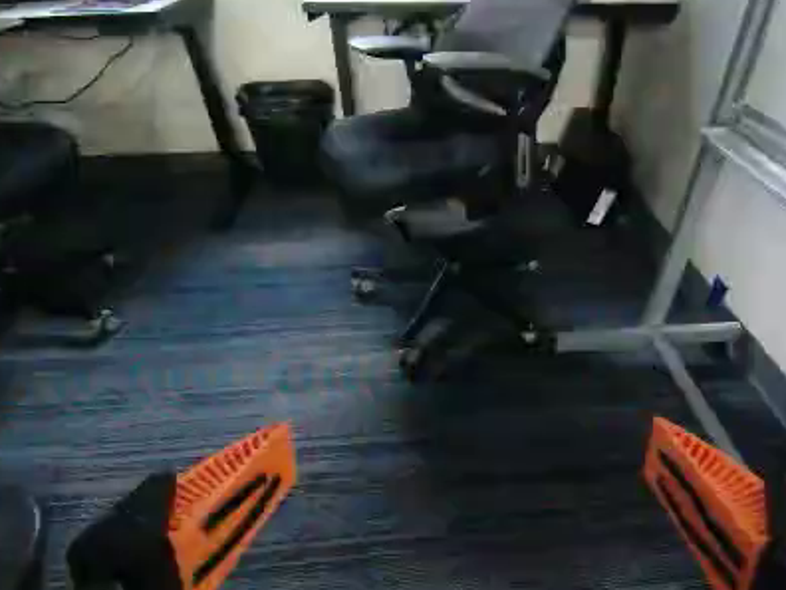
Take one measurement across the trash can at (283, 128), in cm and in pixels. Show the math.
Actual span: about 42.8 cm
Endpoints: (283, 80), (283, 183)
Span in the image = 183 - 80 = 103 px
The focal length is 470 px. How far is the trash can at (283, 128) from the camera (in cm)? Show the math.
Distance = focal length * actual span / span in the image = 470 * 42.8 / 103 = 195.3 cm
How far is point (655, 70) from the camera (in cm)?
176.1
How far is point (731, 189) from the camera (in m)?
1.377
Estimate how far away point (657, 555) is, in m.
0.954
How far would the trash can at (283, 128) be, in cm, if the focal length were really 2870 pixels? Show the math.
Distance = focal length * actual span / span in the image = 2870 * 42.8 / 103 = 1192.6 cm
